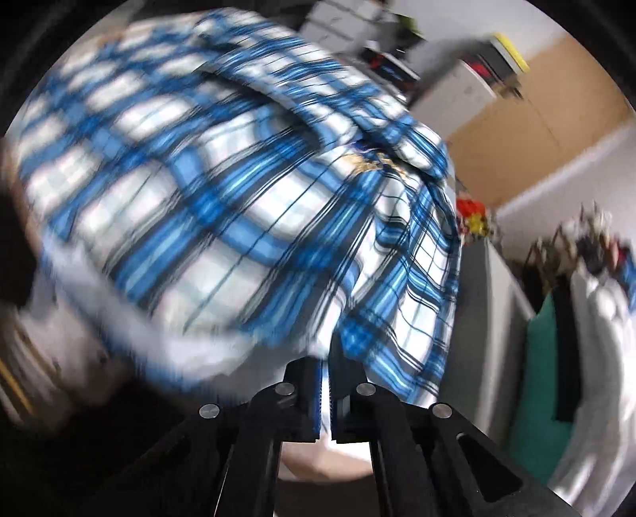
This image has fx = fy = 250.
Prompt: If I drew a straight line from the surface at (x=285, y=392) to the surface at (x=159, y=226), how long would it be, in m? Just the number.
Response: 0.109

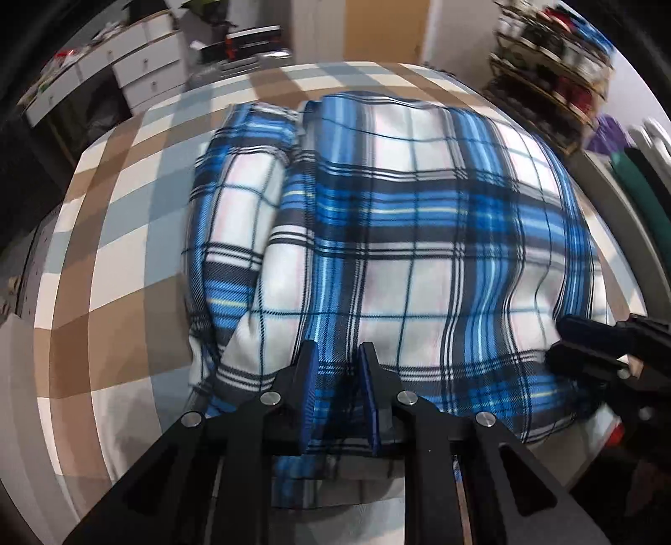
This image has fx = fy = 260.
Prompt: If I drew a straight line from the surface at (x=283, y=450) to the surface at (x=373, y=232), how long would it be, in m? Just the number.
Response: 0.106

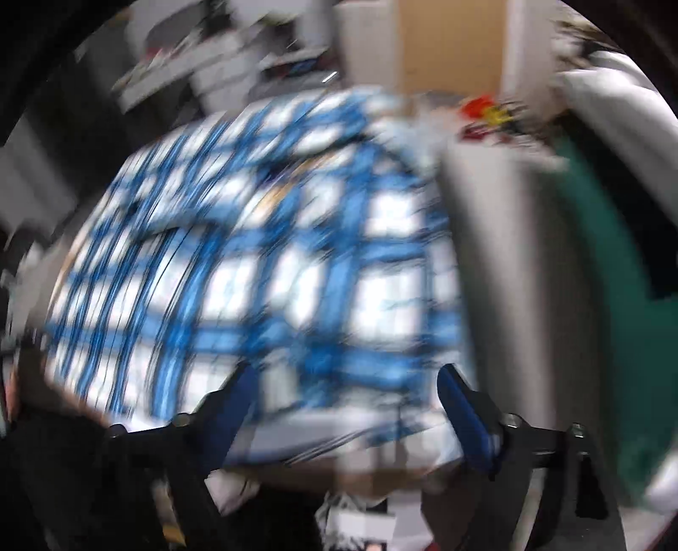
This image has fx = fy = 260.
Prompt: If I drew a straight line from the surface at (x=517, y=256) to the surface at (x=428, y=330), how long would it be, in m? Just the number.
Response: 0.086

